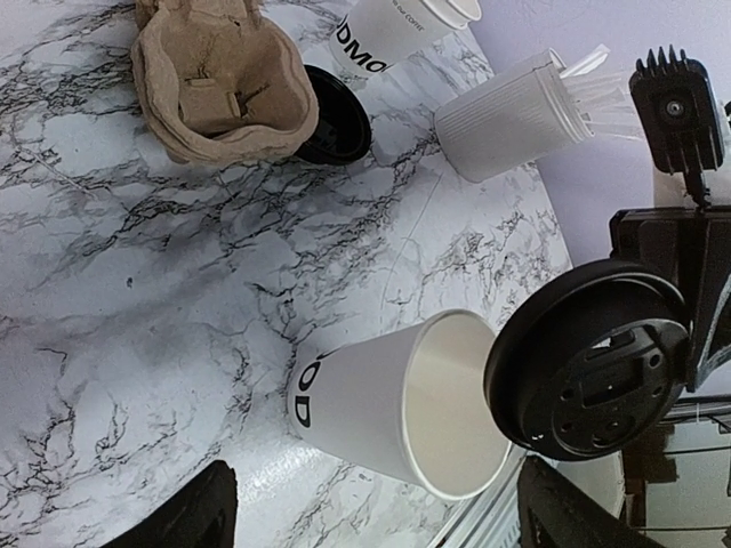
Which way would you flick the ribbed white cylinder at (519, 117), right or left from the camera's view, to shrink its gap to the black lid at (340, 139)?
Left.
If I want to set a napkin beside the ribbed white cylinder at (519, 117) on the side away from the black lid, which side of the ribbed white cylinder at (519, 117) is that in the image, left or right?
Right.
